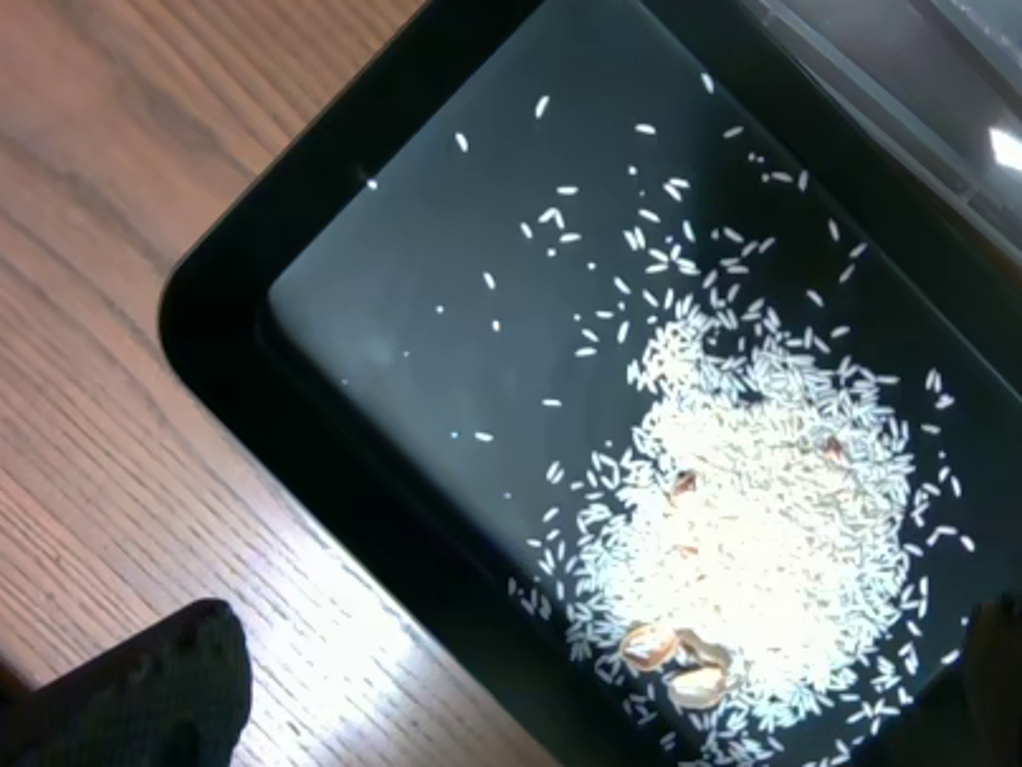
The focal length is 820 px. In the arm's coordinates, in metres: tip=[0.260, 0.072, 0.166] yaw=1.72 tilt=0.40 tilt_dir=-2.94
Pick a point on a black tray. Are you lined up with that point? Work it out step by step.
Black tray: pixel (583, 16)
Where the gripper would land: (612, 423)
Error right in the image ~ -0.010 m
Error up in the image ~ 0.131 m
Image right, in the arm's axes = (cos(yaw), sin(yaw)) = (cos(1.72), sin(1.72)) = (-0.149, 0.989)
Image up, in the arm's axes = (-sin(yaw), cos(yaw)) = (-0.989, -0.149)
Move = error right * image right + error up * image up = -0.010 * (-0.149, 0.989) + 0.131 * (-0.989, -0.149) = (-0.128, -0.029) m
Goal = tip + move = (0.260, 0.072) + (-0.128, -0.029) = (0.132, 0.043) m
Length of the move = sqrt((-0.128)**2 + (-0.029)**2) = 0.131 m
Lined up (within 0.02 m)? 0.131 >= 0.02, so no
